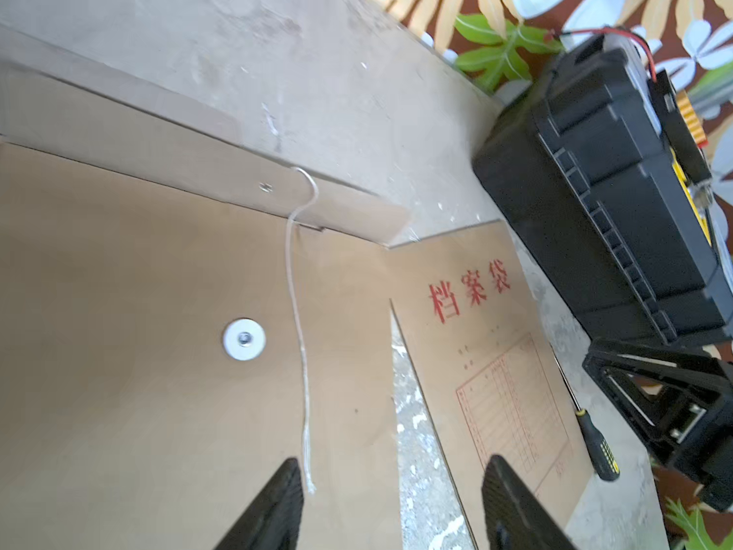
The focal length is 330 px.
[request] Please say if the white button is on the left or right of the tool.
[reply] Left
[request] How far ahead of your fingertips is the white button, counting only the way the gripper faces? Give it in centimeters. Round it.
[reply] 11 cm
